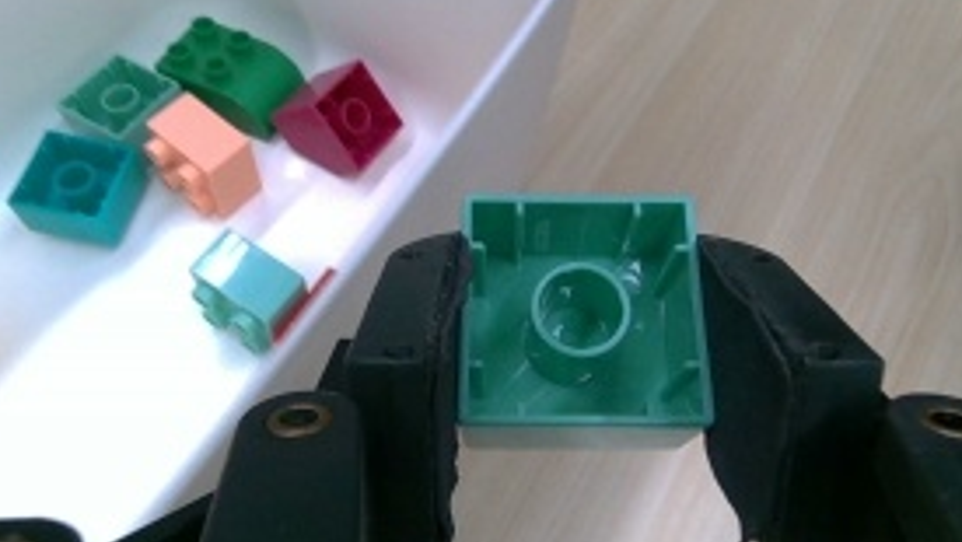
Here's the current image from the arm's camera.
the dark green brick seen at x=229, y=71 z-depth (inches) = 11.4
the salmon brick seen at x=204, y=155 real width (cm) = 3.0
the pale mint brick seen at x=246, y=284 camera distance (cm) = 23.9
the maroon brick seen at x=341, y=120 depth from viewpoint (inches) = 11.0
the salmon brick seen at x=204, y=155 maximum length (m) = 0.043
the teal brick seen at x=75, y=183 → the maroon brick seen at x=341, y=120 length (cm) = 9.6
